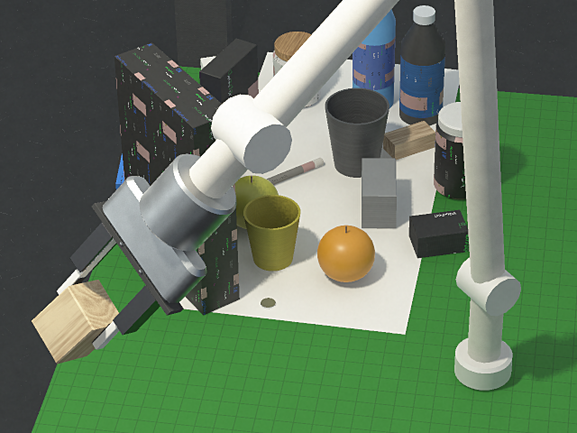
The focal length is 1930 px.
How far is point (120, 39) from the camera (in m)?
4.389
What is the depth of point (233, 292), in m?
2.441
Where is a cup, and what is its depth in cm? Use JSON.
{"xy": [272, 230], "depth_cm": 244.3}
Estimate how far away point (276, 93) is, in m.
1.769
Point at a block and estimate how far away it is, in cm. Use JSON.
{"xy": [75, 320], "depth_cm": 188.6}
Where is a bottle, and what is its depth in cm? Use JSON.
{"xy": [422, 69], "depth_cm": 268.8}
